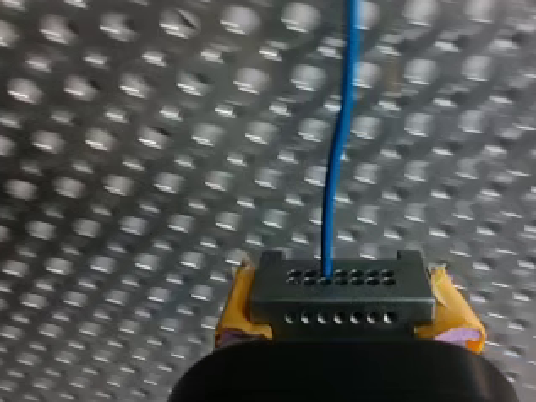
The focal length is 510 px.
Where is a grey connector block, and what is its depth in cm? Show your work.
Position in the image: (371, 303)
Edges: (250, 296), (431, 294)
Apparent size = √((431 − 250)² + (296 − 294)²) = 181 px
Real size ≈ 4.1 cm
Depth = focal length × real size ÷ apparent size = 510 × 4.1 ÷ 181 = 11.6 cm
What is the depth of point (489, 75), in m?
0.18
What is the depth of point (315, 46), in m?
0.17
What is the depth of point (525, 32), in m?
0.17
